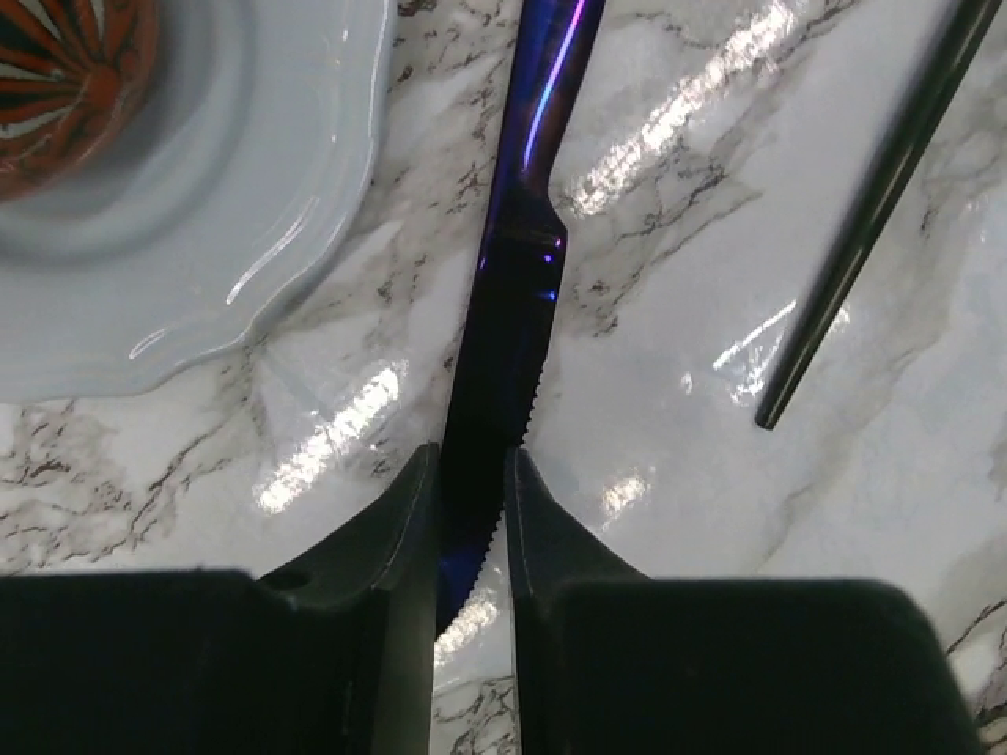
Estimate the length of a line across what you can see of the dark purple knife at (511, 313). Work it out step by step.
Real size ≈ 1.9 cm
Edge pixels: (470, 306), (552, 321)
Apparent size = √((552 − 470)² + (321 − 306)²) = 83 px
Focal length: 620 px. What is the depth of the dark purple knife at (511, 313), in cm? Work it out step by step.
Depth = focal length × real size / apparent size = 620 × 1.9 / 83 = 14.2 cm
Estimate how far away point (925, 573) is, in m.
0.162
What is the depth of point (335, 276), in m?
0.143
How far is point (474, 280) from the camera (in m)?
0.143
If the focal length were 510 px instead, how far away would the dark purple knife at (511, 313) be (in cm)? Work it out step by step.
Depth = focal length × real size / apparent size = 510 × 1.9 / 83 = 11.7 cm
